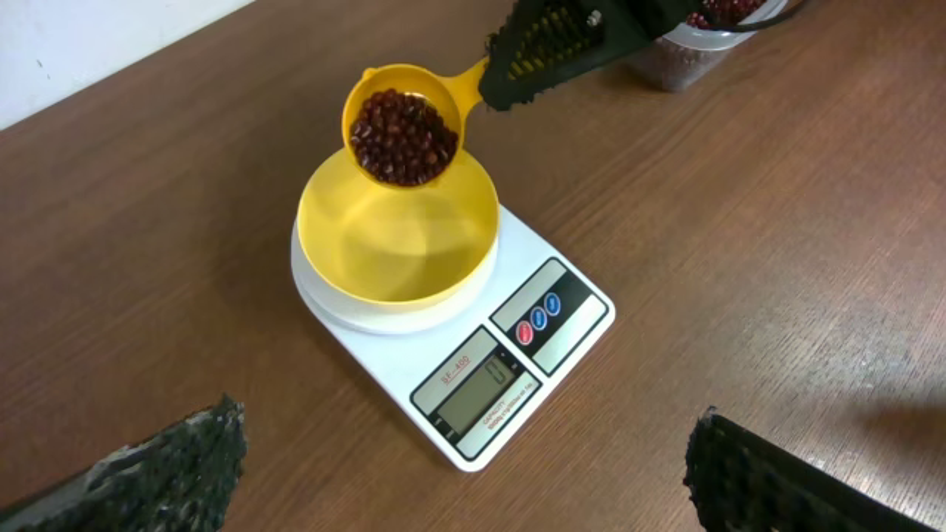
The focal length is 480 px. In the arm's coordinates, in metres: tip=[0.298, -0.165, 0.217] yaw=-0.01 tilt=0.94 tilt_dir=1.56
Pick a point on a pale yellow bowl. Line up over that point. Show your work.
Pale yellow bowl: at (395, 241)
Spot straight below the gripper: (473, 491)
Offset right in the picture ≈ -0.054 m
Offset up in the picture ≈ 0.152 m
Picture right, in the arm's axes = (cos(yaw), sin(yaw)) = (cos(-0.01), sin(-0.01)) = (1.000, -0.010)
Picture up, in the arm's axes = (-sin(yaw), cos(yaw)) = (0.010, 1.000)
Move = offset right × picture right + offset up × picture up = -0.054 × (1.000, -0.010) + 0.152 × (0.010, 1.000) = (-0.052, 0.153) m
Target = tip + move = (0.298, -0.165) + (-0.052, 0.153) = (0.246, -0.012) m
Length of the move = √((-0.052)² + 0.153²) = 0.162 m
Lined up already (within 0.02 m)? 0.162 ≥ 0.02, so no
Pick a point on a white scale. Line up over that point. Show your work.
White scale: at (467, 371)
Spot straight below the gripper: (473, 491)
Offset right in the picture ≈ -0.004 m
Offset up in the picture ≈ 0.070 m
Picture right, in the arm's axes = (cos(yaw), sin(yaw)) = (cos(-0.01), sin(-0.01)) = (1.000, -0.010)
Picture up, in the arm's axes = (-sin(yaw), cos(yaw)) = (0.010, 1.000)
Move = offset right × picture right + offset up × picture up = -0.004 × (1.000, -0.010) + 0.070 × (0.010, 1.000) = (-0.003, 0.070) m
Target = tip + move = (0.298, -0.165) + (-0.003, 0.070) = (0.295, -0.095) m
Length of the move = √((-0.003)² + 0.070²) = 0.070 m
Lined up already (within 0.02 m)? 0.070 ≥ 0.02, so no
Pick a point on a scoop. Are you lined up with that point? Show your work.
Scoop: at (451, 93)
Spot straight below the gripper: (473, 491)
Offset right in the picture ≈ -0.012 m
Offset up in the picture ≈ 0.177 m
Picture right, in the arm's axes = (cos(yaw), sin(yaw)) = (cos(-0.01), sin(-0.01)) = (1.000, -0.010)
Picture up, in the arm's axes = (-sin(yaw), cos(yaw)) = (0.010, 1.000)
Move = offset right × picture right + offset up × picture up = -0.012 × (1.000, -0.010) + 0.177 × (0.010, 1.000) = (-0.010, 0.177) m
Target = tip + move = (0.298, -0.165) + (-0.010, 0.177) = (0.288, 0.012) m
Length of the move = √((-0.010)² + 0.177²) = 0.177 m
Lined up (within 0.02 m)? 0.177 ≥ 0.02, so no
